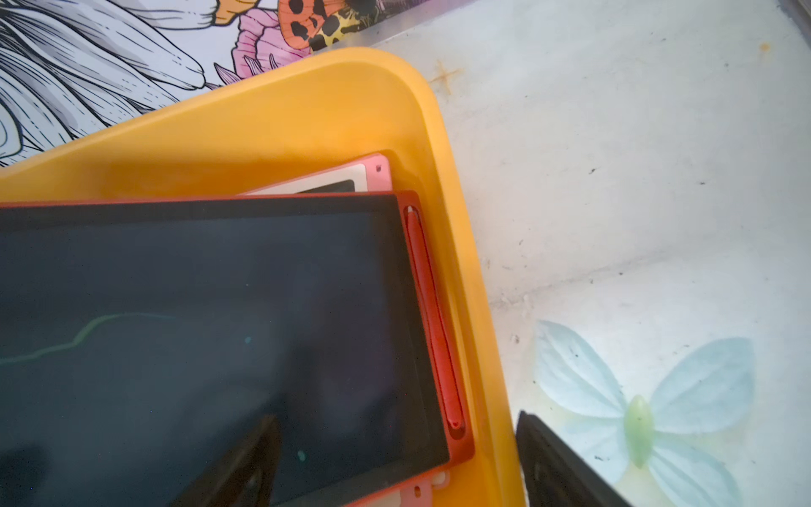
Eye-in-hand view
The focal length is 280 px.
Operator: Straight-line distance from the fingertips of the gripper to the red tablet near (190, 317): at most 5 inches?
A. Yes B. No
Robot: A. Yes
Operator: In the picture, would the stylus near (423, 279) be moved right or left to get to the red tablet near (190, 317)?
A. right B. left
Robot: B. left
